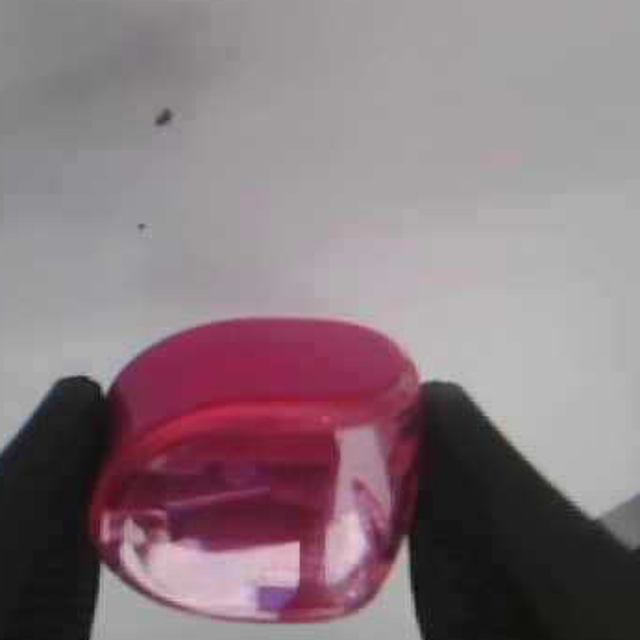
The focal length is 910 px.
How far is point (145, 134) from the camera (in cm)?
13.8
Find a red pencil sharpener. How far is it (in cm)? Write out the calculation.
Position in the image: (259, 468)
Edges: (103, 459), (417, 478)
Span in the image = √((417 − 103)² + (478 − 459)²) = 315 px
Real span ≈ 3.6 cm
Distance = focal length × real span ÷ span in the image = 910 × 3.6 ÷ 315 = 10.4 cm
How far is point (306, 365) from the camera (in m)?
0.10
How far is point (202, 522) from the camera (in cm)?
10.5
